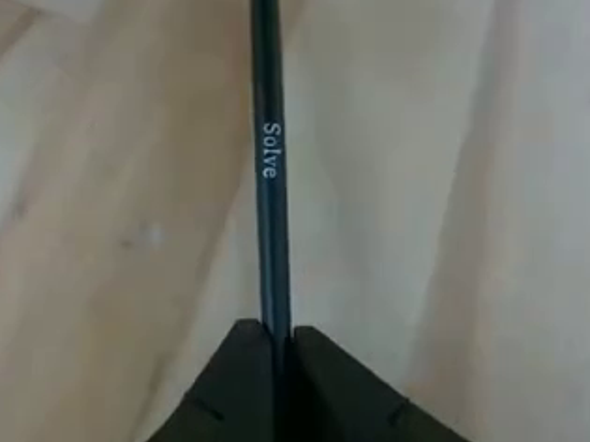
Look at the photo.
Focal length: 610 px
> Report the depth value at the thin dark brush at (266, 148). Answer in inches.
4.5in.
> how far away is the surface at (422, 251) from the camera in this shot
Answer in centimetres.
Roughly 13.0cm from the viewpoint.
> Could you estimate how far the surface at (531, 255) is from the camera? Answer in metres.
Estimated at 0.134m.
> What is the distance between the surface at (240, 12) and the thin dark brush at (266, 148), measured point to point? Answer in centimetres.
About 4.2cm.
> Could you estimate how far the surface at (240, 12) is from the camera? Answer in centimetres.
It's about 13.8cm away.
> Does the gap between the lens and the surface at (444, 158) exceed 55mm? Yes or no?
Yes
